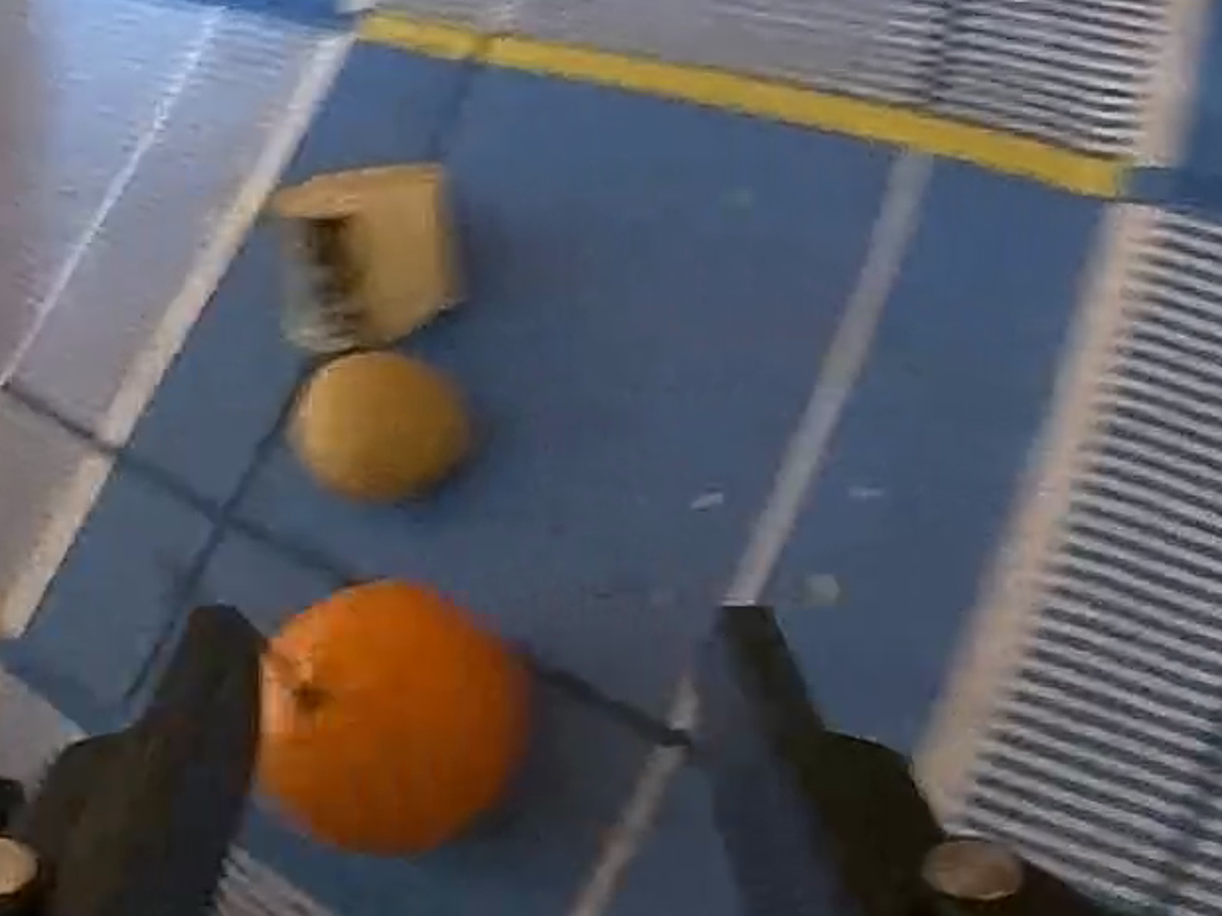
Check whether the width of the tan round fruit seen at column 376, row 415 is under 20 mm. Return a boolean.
False

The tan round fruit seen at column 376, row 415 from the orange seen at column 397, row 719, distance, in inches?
I'd say 2.2 in.

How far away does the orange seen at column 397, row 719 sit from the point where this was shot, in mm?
Maybe 160 mm.

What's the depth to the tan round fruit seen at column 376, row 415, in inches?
About 7.8 in.

